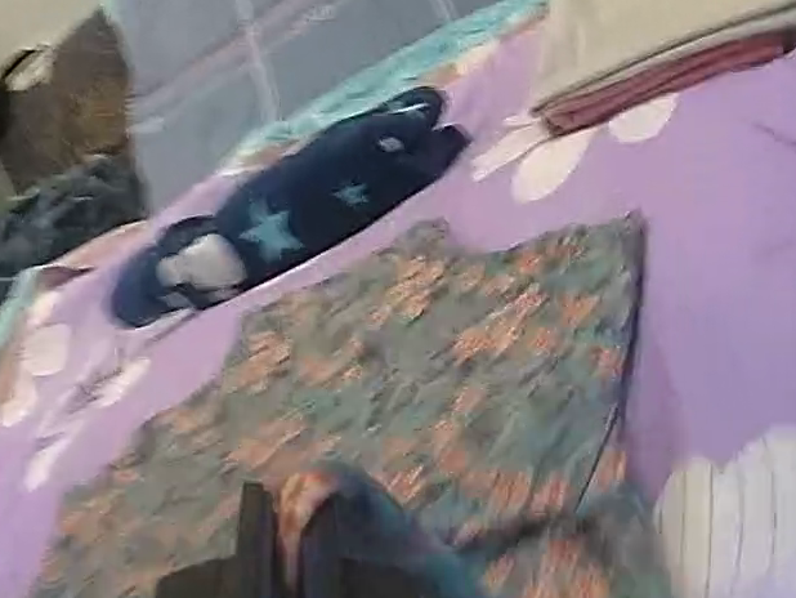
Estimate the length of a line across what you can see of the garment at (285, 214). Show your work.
True size ≈ 40.8 cm
Endpoints: (116, 317), (441, 120)
Apparent size = √((441 − 116)² + (317 − 120)²) = 380 px
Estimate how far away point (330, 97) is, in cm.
115.0
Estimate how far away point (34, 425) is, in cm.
92.7
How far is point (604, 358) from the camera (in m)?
0.34
